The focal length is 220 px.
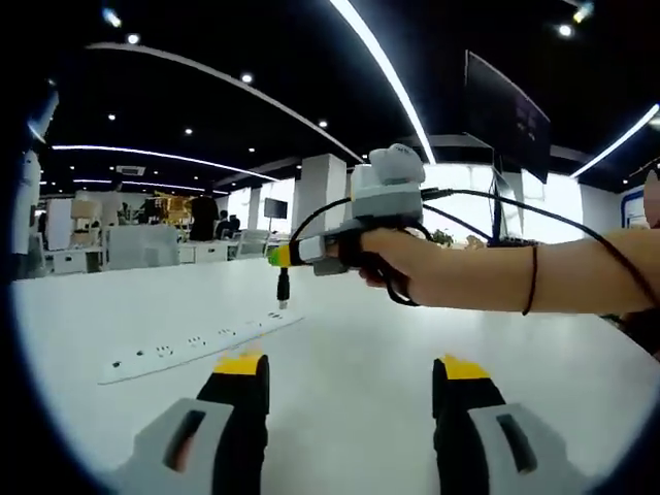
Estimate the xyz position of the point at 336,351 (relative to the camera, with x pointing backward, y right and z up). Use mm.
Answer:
(-215, -10, -102)

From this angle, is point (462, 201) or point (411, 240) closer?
point (411, 240)

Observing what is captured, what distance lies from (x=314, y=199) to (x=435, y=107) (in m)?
2.815

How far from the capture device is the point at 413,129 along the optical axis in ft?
10.645

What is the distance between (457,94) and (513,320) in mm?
3068

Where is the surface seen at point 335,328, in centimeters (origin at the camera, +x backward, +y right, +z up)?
(-27.3, -1.4, -9.6)

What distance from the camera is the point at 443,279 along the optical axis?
0.150 m

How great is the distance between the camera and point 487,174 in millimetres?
3528

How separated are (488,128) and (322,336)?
766 millimetres

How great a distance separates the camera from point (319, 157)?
4121 mm

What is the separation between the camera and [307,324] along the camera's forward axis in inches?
11.10

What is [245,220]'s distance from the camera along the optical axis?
564.5 cm

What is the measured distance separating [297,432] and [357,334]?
6.54 inches

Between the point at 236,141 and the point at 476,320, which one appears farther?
the point at 236,141

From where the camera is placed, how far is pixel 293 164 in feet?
16.184

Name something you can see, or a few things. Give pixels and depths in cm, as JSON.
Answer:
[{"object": "bench", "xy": [362, 321], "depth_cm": 30.4}, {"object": "power strip", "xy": [196, 347], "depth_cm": 17.4}]

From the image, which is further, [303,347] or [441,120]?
[441,120]

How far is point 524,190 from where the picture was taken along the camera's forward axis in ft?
10.816
